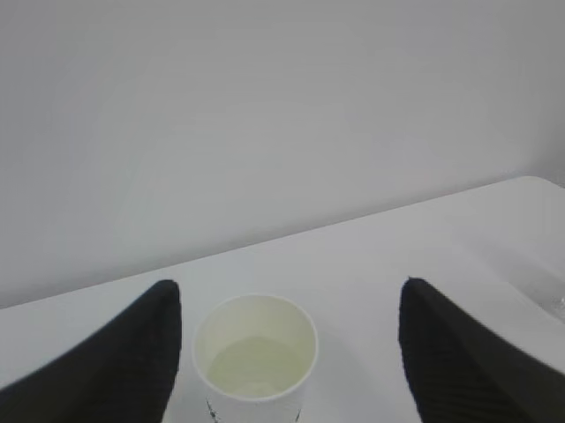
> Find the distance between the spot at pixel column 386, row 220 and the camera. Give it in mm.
622 mm.
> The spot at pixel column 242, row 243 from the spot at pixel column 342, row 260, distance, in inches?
5.4 in.
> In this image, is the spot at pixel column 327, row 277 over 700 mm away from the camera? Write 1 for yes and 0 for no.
0
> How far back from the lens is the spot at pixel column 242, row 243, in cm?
58.5 cm.
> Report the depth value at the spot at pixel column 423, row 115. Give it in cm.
60.3 cm.
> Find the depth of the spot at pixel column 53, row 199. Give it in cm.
44.7 cm.
